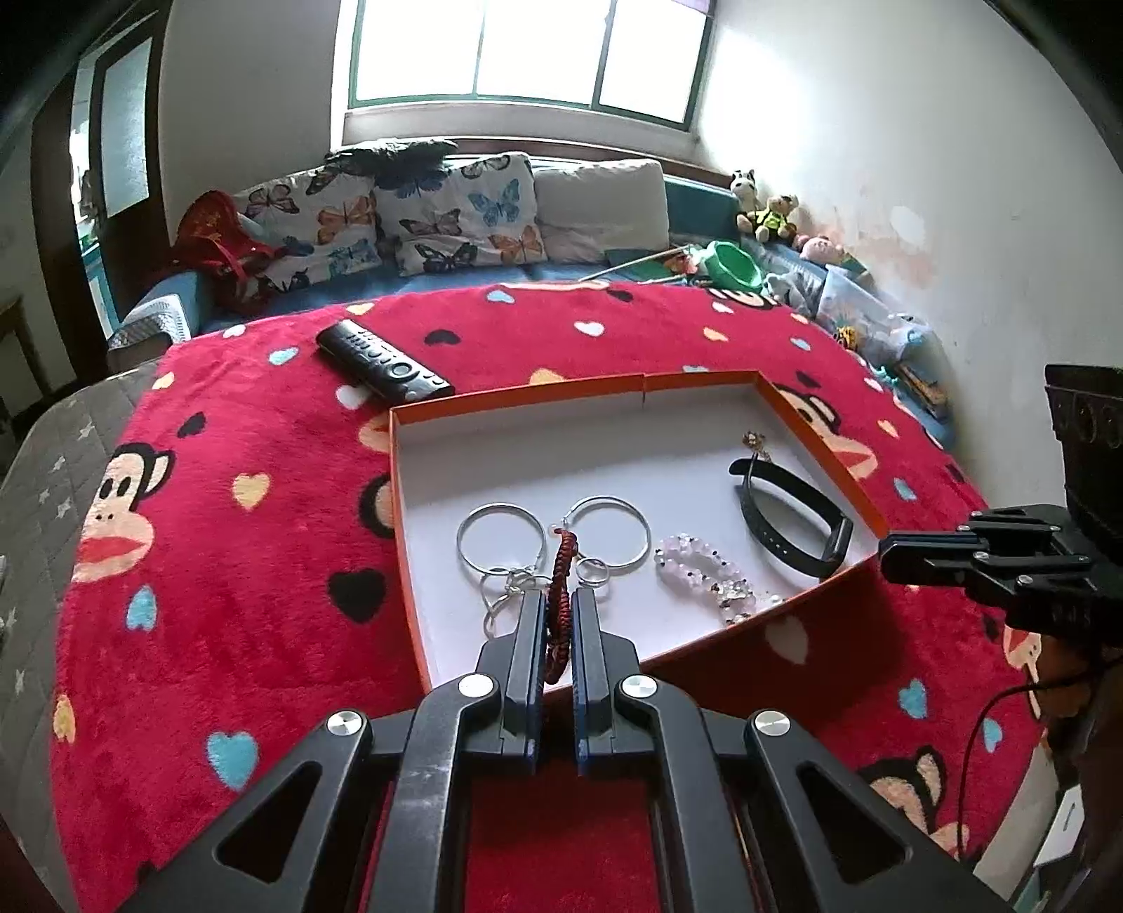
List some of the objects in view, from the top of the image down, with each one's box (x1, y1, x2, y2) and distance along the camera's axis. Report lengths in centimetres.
- white pillow: [375, 152, 545, 275], 130.6 cm
- white pillow: [534, 159, 670, 263], 144.9 cm
- white pillow: [234, 166, 380, 289], 111.9 cm
- stuffed toy: [730, 169, 759, 215], 168.2 cm
- blue sofa: [142, 176, 738, 336], 164.2 cm
- stuffed toy: [737, 195, 799, 245], 158.7 cm
- stuffed toy: [795, 235, 846, 265], 143.4 cm
- green plastic bowl: [702, 240, 764, 293], 142.6 cm
- black remote control: [317, 320, 455, 405], 29.4 cm
- silver hoop earring: [560, 496, 653, 589], 22.8 cm
- silver hoop earring: [456, 502, 549, 640], 22.0 cm

